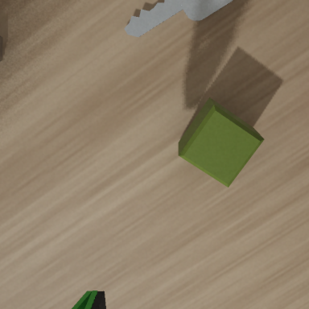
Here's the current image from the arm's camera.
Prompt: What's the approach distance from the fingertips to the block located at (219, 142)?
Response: Approximately 39 mm

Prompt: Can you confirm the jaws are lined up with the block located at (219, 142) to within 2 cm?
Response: No

